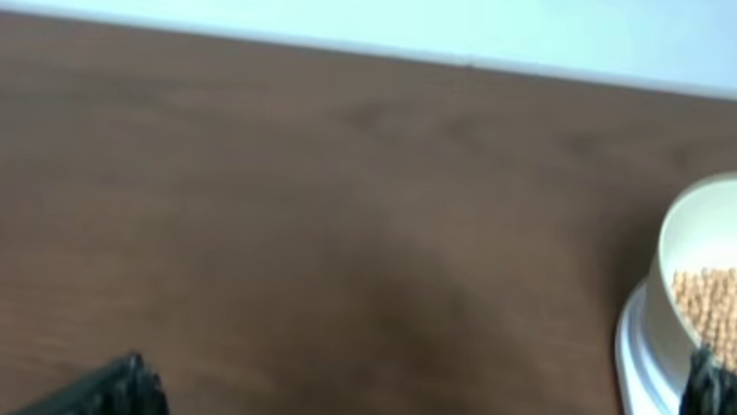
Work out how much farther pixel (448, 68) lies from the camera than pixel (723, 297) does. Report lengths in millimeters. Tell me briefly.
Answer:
The front-to-back separation from pixel (723, 297) back to pixel (448, 68) is 220mm.
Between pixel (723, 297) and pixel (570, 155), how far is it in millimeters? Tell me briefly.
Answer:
Pixel (570, 155) and pixel (723, 297) are 185mm apart.
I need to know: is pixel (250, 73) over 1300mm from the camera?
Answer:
no
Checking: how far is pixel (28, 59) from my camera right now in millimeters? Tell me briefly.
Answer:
The z-distance from the camera to pixel (28, 59) is 551mm.
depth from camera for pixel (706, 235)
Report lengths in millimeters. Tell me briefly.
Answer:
Pixel (706, 235) lies at roughly 359mm from the camera.
